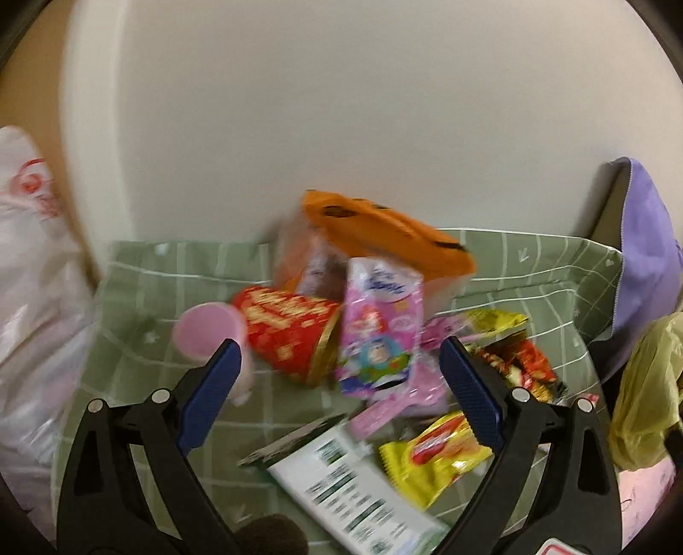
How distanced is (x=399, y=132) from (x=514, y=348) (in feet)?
0.719

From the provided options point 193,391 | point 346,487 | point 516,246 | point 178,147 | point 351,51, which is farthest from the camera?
point 516,246

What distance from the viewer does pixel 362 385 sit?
7.69 inches

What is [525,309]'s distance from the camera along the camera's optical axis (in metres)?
0.249

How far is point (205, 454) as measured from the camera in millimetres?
143

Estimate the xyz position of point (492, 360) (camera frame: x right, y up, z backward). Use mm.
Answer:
(139, -76, -196)

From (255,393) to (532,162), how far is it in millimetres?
355

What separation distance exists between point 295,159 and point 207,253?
0.409 ft

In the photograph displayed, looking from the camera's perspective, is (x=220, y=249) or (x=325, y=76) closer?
(x=325, y=76)

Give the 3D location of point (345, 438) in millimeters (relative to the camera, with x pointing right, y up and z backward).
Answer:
(6, -109, -151)

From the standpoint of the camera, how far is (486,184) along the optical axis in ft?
0.742

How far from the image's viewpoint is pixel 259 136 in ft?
0.609

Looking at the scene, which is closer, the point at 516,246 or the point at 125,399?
the point at 125,399

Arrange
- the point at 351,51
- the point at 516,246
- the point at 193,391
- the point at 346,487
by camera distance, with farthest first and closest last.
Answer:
1. the point at 516,246
2. the point at 351,51
3. the point at 346,487
4. the point at 193,391

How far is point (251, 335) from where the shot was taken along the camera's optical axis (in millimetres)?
193

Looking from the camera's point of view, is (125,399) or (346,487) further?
(125,399)

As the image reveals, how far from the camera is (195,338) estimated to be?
0.150 m

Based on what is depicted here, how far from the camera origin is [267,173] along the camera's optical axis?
207mm

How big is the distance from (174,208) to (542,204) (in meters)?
0.410

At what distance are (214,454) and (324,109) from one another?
0.898ft

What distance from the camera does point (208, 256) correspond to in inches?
9.39

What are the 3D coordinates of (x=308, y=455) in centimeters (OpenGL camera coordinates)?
(-1.8, -11.3, -13.7)

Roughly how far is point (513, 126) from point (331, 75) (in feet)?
0.587
